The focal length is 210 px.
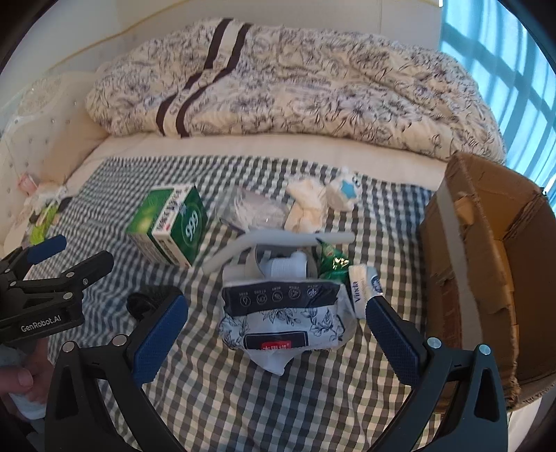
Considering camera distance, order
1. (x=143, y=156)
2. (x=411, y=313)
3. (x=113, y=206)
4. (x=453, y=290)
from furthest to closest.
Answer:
1. (x=143, y=156)
2. (x=113, y=206)
3. (x=411, y=313)
4. (x=453, y=290)

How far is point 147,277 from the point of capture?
0.27m

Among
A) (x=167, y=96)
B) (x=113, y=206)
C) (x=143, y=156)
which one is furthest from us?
(x=167, y=96)

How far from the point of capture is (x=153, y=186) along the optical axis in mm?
399

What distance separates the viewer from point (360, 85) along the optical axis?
453 mm

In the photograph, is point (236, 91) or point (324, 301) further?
point (236, 91)

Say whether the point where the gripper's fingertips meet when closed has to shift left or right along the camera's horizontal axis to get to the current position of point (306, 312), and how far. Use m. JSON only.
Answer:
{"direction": "right", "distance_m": 0.022}

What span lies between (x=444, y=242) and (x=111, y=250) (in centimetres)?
50.6

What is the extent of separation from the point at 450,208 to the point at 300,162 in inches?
10.68

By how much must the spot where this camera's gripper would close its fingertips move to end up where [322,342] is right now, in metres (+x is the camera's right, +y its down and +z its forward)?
(0.035, 0.050, 0.024)

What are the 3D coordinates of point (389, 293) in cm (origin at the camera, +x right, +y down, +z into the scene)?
(13.7, 7.4, 23.2)

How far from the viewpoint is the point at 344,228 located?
11.83 inches

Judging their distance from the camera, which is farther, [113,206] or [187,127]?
[187,127]

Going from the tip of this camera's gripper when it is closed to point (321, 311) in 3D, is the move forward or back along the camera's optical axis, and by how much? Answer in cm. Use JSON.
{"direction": "forward", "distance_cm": 3.8}

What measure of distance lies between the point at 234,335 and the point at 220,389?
3.34 inches

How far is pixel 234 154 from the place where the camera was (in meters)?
0.44

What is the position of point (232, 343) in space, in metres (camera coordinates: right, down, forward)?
(-0.038, 0.092, 0.162)

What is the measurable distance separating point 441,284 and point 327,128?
15.00 inches

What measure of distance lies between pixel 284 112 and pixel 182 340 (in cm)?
46.6

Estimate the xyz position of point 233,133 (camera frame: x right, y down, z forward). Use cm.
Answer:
(-11.1, -25.2, 49.0)

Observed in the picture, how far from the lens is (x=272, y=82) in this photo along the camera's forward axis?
53.7 cm

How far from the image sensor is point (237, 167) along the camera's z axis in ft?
1.29

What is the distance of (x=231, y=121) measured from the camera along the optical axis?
0.46 m

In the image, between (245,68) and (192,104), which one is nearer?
(192,104)

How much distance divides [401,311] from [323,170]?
0.856 feet

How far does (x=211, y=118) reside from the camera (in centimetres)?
46.8

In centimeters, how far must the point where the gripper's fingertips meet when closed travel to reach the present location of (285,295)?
4.9
